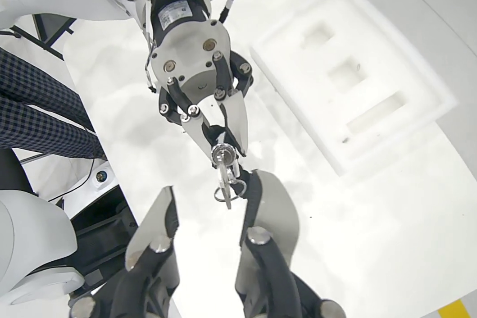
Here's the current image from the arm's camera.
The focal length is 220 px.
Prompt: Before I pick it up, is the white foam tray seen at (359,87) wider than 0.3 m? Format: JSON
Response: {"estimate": false}

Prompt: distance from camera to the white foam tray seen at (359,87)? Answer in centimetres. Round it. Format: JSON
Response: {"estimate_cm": 35}

